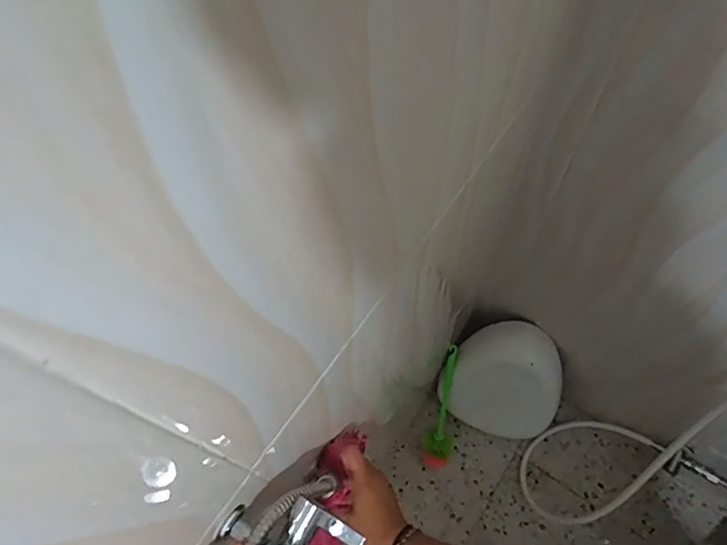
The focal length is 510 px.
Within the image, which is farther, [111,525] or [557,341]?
[557,341]

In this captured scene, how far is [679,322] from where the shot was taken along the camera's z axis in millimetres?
861

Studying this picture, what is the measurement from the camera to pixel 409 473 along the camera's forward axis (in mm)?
1292

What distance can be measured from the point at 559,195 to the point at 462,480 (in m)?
0.804

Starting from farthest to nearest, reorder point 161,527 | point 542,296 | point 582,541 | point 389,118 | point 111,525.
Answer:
point 582,541 > point 542,296 > point 389,118 > point 161,527 > point 111,525

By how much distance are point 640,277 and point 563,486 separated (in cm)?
66.8

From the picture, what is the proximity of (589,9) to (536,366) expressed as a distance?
713 mm

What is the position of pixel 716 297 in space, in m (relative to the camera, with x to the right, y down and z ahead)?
(0.518, 0.037, 0.750)

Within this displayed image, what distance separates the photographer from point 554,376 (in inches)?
43.19

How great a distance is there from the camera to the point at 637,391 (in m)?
1.096

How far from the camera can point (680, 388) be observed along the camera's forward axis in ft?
3.240

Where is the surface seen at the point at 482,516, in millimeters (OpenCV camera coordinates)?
(290, 592, 1242)

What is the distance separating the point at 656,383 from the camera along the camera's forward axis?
1.029 m

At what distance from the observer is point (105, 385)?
0.202 m

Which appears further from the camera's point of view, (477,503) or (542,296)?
(477,503)

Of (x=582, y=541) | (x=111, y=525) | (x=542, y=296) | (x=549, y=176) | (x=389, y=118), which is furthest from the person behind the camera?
(x=582, y=541)

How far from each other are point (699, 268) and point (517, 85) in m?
0.368

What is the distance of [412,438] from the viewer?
132.5 centimetres

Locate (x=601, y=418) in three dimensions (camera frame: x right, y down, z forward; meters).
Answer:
(0.586, 0.360, 1.256)

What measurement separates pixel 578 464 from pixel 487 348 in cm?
42.8

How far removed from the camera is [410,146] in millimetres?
868

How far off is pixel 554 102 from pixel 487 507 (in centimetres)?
97.6

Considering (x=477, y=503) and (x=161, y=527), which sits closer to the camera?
(x=161, y=527)
